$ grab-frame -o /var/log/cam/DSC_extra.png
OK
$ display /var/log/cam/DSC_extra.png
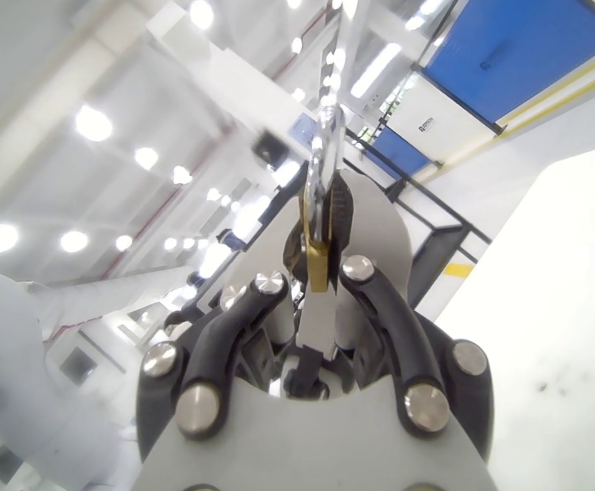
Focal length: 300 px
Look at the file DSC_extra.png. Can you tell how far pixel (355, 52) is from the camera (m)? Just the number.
4.98

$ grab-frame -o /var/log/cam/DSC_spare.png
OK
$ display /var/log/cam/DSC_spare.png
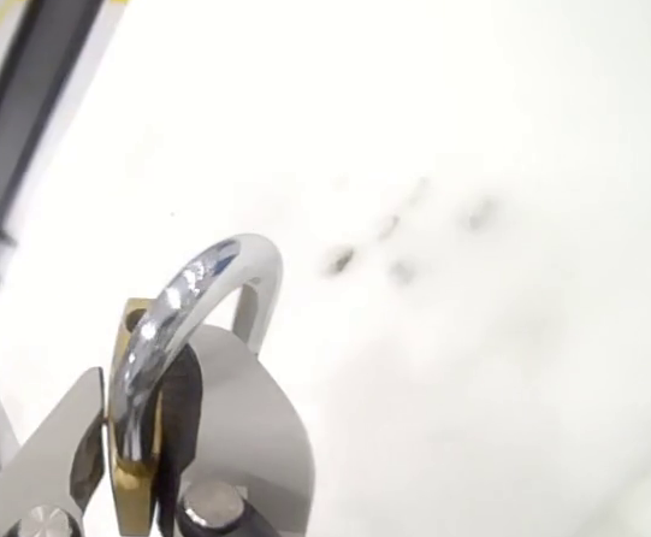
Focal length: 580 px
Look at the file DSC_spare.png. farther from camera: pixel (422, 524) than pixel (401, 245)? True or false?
false

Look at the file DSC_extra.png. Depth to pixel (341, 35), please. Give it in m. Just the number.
4.74

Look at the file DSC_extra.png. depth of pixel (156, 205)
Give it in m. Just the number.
5.06

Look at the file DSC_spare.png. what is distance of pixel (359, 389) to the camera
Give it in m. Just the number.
0.20

